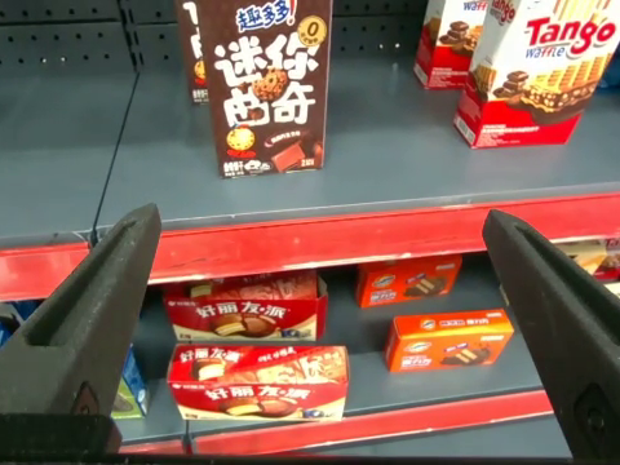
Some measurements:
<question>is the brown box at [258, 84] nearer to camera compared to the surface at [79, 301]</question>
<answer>no</answer>
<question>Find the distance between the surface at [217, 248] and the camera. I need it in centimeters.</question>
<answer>32.3</answer>
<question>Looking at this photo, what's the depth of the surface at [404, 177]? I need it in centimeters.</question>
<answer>38.6</answer>
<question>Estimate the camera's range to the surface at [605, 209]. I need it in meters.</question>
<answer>0.386</answer>
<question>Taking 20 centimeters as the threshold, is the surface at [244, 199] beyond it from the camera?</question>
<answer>yes</answer>
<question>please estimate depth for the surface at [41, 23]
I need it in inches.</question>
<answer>17.9</answer>
